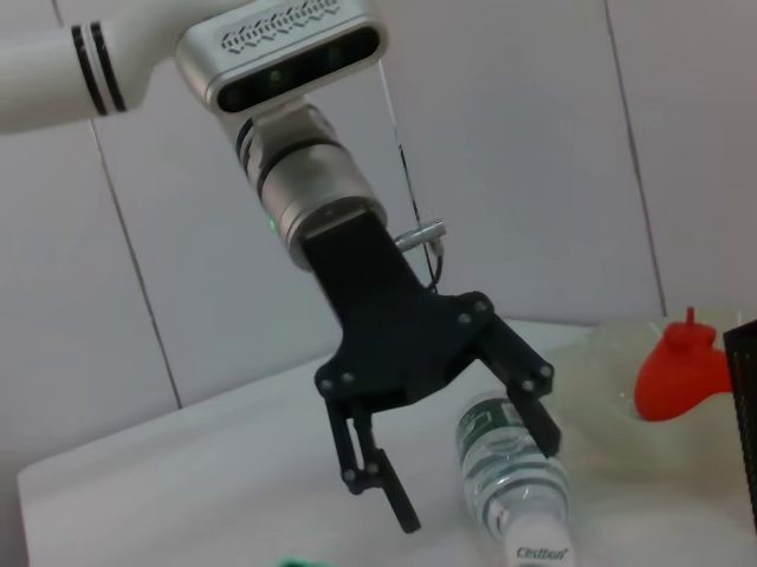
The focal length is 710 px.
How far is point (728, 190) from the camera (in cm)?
64.5
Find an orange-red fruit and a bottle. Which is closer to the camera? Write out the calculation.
Orange-red fruit: pixel (677, 376), depth ≈ 48.3 cm
Bottle: pixel (519, 497), depth ≈ 37.7 cm
Comparison: 37.7 < 48.3
Closer to the camera: bottle
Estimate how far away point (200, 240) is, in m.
0.910
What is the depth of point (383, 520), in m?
0.479
